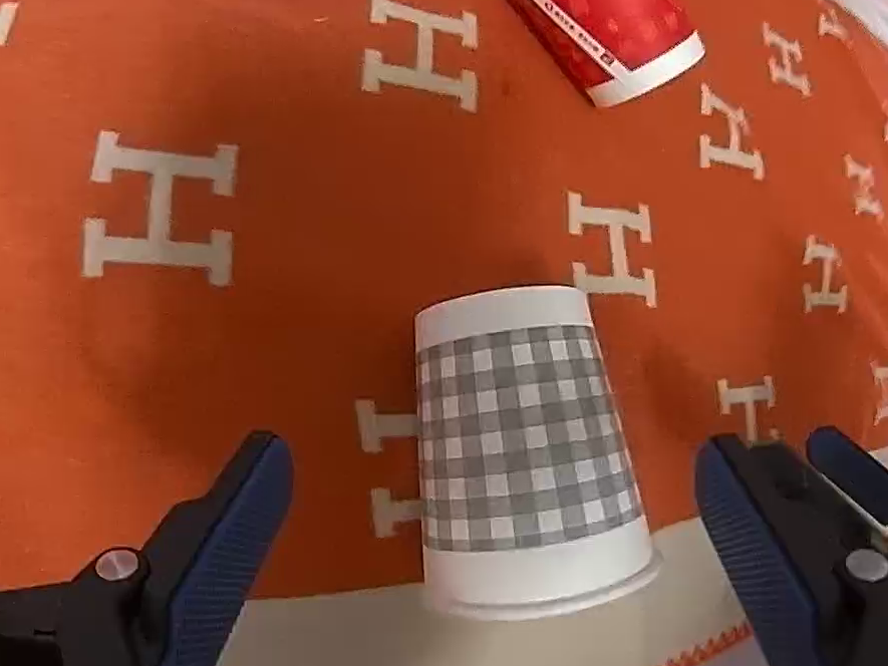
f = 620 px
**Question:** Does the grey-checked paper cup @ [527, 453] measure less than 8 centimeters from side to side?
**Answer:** yes

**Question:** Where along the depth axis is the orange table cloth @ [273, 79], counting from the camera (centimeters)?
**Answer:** 19.4 centimeters

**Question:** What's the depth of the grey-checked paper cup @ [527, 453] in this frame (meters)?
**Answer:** 0.153 meters

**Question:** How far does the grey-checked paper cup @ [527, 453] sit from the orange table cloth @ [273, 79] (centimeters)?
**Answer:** 14.6 centimeters

